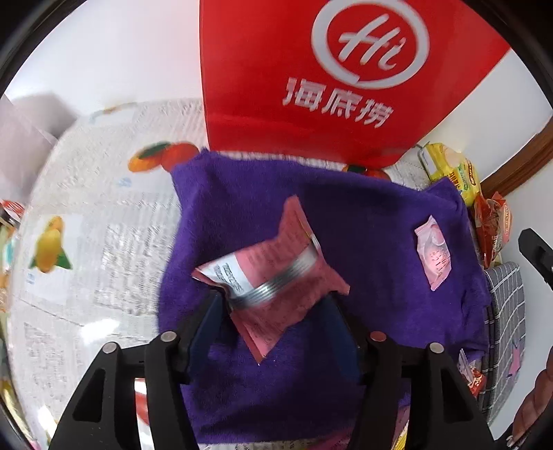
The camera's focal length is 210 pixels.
[request] Please tell me the depth of the crinkly dark-pink foil snack packet seen at (273, 273) as seen from the camera.
[A] 3.0 inches
[B] 4.6 inches
[C] 1.3 inches
[D] 2.0 inches
[reply] B
[request] Please tell me the depth of the purple fleece cloth seen at (363, 225) as seen from the camera.
[A] 7.7 inches
[B] 5.5 inches
[reply] A
[request] Please tell me the depth of the spot at pixel (392, 124) as seen from the camera.
[A] 6.1 inches
[B] 13.2 inches
[reply] A
[request] Please tell me the depth of the spot at pixel (147, 102) as seen from the camera.
[A] 18.4 inches
[B] 8.7 inches
[reply] B
[request] Please tell me the depth of the spot at pixel (323, 165) as seen from the camera.
[A] 4.5 inches
[B] 8.9 inches
[C] 2.3 inches
[reply] B
